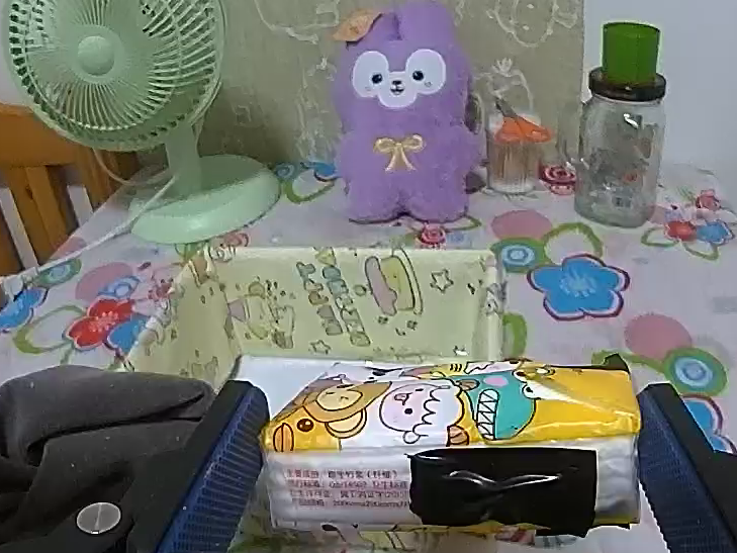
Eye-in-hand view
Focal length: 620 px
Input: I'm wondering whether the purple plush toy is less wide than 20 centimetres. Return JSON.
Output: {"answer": true}
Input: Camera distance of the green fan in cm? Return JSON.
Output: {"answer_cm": 42.5}
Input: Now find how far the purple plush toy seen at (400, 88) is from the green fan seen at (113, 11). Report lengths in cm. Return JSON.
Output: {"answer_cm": 27.4}
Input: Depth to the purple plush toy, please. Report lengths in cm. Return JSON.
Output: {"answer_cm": 57.9}
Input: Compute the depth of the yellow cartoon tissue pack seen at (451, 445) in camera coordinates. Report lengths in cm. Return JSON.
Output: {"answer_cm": 10.6}
